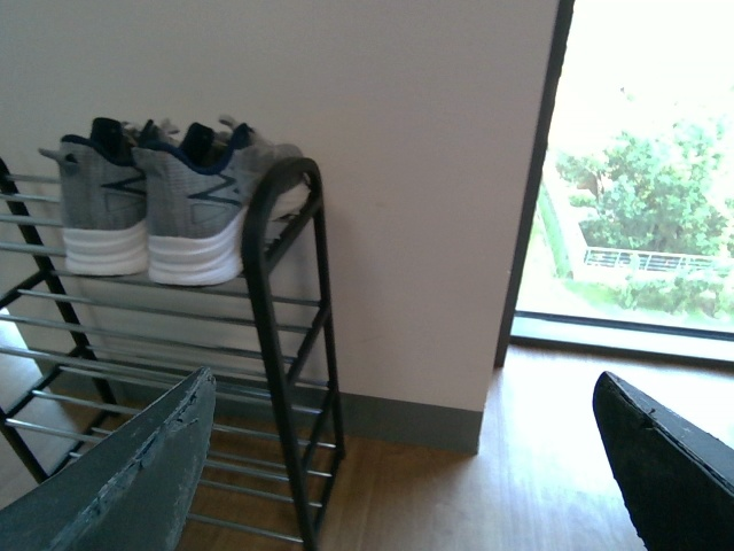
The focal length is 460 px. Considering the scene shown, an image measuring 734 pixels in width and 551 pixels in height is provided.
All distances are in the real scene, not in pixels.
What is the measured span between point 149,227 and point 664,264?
1.162m

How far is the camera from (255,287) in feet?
1.233

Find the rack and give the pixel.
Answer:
(287, 276)

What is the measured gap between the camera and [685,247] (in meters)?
1.072

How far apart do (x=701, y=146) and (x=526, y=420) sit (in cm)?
67.4

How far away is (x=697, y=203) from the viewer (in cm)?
100.7

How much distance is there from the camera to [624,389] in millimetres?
90

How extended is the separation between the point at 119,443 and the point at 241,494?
0.847 m

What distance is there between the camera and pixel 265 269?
377 millimetres

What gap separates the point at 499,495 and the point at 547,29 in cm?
72.2

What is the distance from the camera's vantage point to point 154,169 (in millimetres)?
369

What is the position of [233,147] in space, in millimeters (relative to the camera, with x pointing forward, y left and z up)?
(386, 113, 112)

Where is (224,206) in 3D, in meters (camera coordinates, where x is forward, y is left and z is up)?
(0.383, 0.120, 0.062)

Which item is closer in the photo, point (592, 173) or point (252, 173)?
point (252, 173)

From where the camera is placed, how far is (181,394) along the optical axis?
86mm

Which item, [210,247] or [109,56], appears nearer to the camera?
[210,247]

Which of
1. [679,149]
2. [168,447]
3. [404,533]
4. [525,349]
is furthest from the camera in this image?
[525,349]

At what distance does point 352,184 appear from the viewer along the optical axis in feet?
1.859
